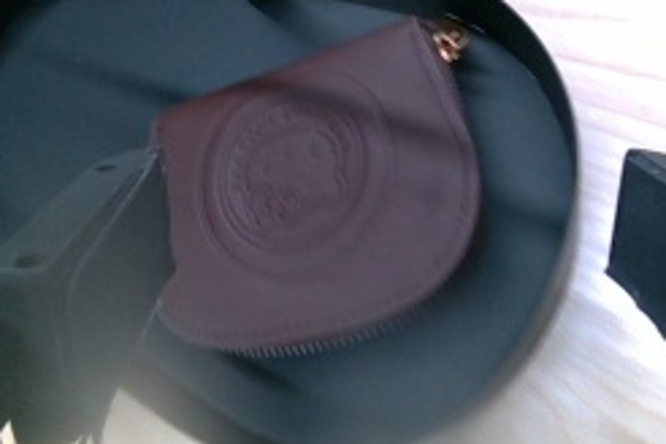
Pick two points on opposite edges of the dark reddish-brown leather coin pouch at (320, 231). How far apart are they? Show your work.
True span ≈ 8.5 cm
Edges: (261, 76), (359, 334)
Span in the image = √((359 - 261)² + (334 - 76)²) = 276 px
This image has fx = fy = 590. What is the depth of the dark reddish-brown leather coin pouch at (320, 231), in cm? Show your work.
Depth = focal length × true span / span in the image = 590 × 8.5 / 276 = 18.2 cm
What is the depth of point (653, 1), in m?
0.181
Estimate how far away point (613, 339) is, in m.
0.151
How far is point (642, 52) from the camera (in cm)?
17.6
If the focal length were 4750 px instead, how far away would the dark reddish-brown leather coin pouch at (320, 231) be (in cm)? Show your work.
Depth = focal length × true span / span in the image = 4750 × 8.5 / 276 = 146.3 cm
